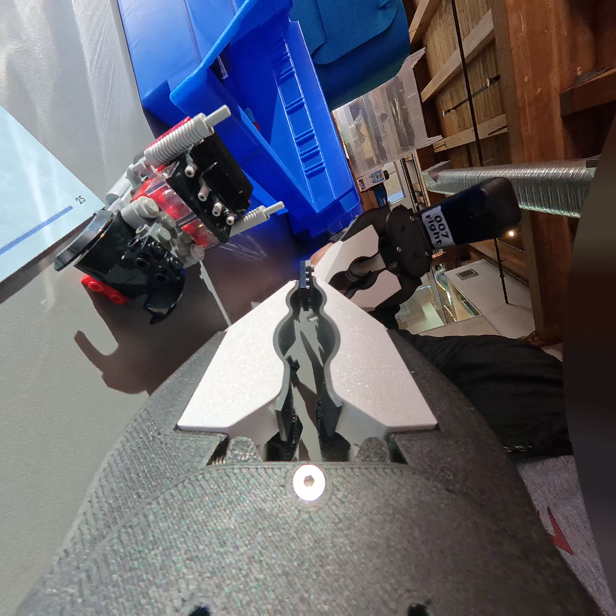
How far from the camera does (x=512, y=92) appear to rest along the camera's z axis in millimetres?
2826

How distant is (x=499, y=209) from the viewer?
193mm

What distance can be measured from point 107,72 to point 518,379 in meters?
0.478

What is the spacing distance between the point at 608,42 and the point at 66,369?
14.568 ft

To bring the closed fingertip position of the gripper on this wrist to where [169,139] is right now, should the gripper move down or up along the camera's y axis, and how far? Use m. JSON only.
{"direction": "up", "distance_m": 0.048}

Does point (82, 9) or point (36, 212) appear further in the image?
point (82, 9)

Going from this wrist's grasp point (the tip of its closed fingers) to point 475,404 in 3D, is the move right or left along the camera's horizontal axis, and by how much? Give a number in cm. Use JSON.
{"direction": "right", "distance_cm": 21.6}

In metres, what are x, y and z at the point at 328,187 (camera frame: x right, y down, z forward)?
(0.025, -0.149, 0.319)

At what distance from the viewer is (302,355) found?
0.878 feet

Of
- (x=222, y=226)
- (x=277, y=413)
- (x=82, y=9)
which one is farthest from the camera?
(x=82, y=9)

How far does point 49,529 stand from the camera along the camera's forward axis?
7.0cm

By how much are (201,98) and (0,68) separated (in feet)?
0.262

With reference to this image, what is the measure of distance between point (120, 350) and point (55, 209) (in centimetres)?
5.7

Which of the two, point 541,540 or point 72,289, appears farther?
point 72,289

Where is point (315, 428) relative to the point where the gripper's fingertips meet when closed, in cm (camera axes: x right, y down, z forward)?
(0.6, 12.8, 8.9)

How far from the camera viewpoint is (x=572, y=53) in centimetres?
255.9

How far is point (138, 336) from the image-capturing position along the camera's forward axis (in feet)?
0.362

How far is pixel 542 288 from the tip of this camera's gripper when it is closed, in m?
4.737

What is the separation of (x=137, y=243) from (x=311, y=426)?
0.671ft

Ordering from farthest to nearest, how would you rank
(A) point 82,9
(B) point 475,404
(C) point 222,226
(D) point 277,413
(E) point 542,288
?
(E) point 542,288
(B) point 475,404
(A) point 82,9
(C) point 222,226
(D) point 277,413

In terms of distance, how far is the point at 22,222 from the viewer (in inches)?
3.32

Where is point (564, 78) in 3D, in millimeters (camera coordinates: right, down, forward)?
(2624, -2354, 2647)

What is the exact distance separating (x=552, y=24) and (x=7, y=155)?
437.0 centimetres

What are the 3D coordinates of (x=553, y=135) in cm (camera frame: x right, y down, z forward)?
(271.1, -190.6, 285.6)

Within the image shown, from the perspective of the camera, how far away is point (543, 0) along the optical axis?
2.438m

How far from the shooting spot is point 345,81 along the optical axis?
1.509 feet
